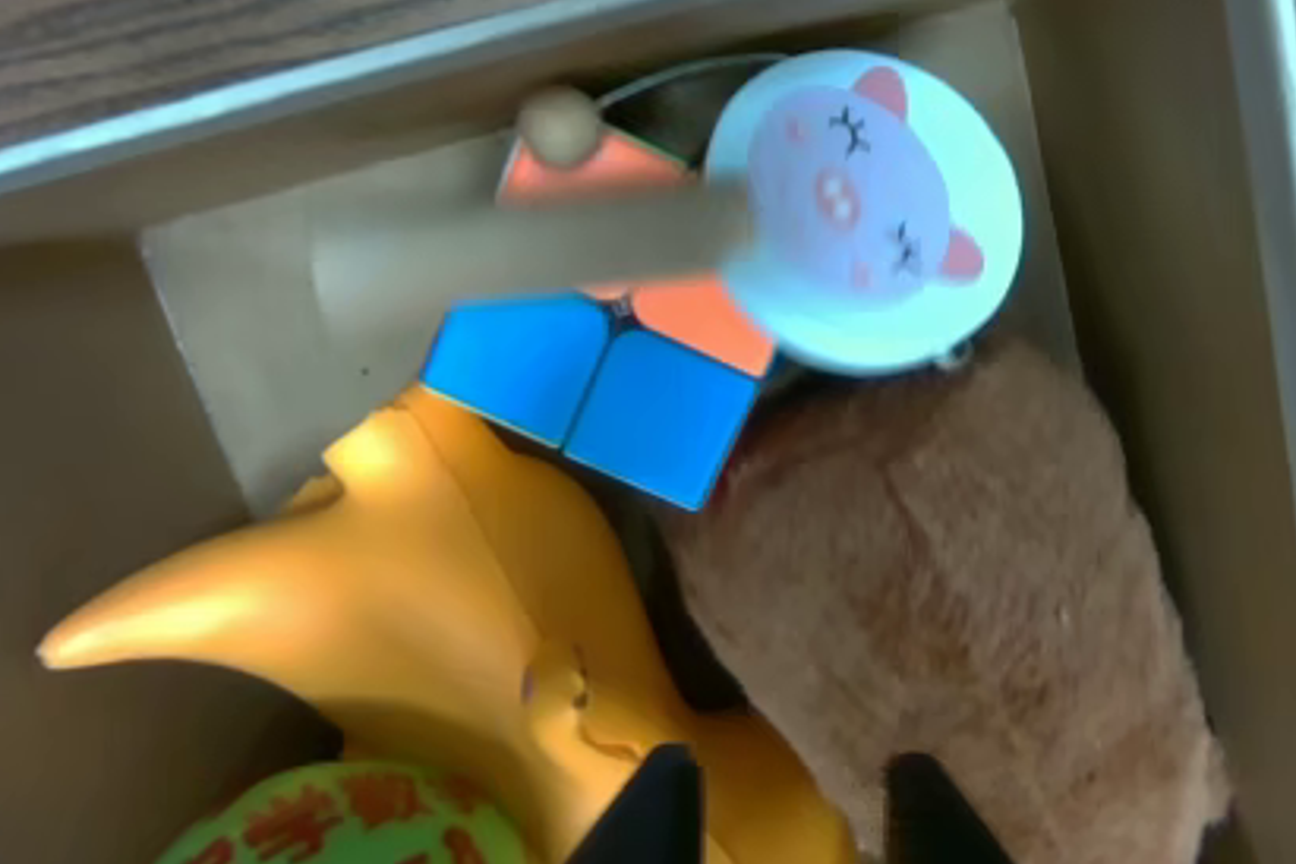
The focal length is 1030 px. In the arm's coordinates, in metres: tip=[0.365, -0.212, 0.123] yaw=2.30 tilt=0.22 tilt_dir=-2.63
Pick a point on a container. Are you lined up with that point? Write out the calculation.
Container: pixel (64, 398)
Where the gripper would land: (775, 558)
Error right in the image: about -0.120 m
Error up in the image: about 0.019 m
Image right, in the arm's axes = (cos(yaw), sin(yaw)) = (cos(2.30), sin(2.30)) = (-0.666, 0.746)
Image up, in the arm's axes = (-sin(yaw), cos(yaw)) = (-0.746, -0.666)
Move = error right * image right + error up * image up = -0.120 * (-0.666, 0.746) + 0.019 * (-0.746, -0.666) = (0.066, -0.102) m
New position = tip + move = (0.365, -0.212) + (0.066, -0.102) = (0.431, -0.314) m
Length of the move = sqrt(0.066^2 + (-0.102)^2) = 0.121 m
Lined up (within 0.02 m)? 0.121 >= 0.02, so no
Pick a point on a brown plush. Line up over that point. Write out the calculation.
Brown plush: pixel (919, 578)
Where the gripper would land: (775, 558)
Error right in the image: about 0.020 m
Error up in the image: about 0.000 m
Image right, in the arm's axes = (cos(yaw), sin(yaw)) = (cos(2.30), sin(2.30)) = (-0.666, 0.746)
Image up, in the arm's axes = (-sin(yaw), cos(yaw)) = (-0.746, -0.666)
Move = error right * image right + error up * image up = 0.020 * (-0.666, 0.746) + 0.000 * (-0.746, -0.666) = (-0.013, 0.015) m
New position = tip + move = (0.365, -0.212) + (-0.013, 0.015) = (0.352, -0.197) m
Length of the move = sqrt((-0.013)^2 + 0.015^2) = 0.01985 m
Lined up to begin with (within 0.02 m)? 0.01985 < 0.02, so yes
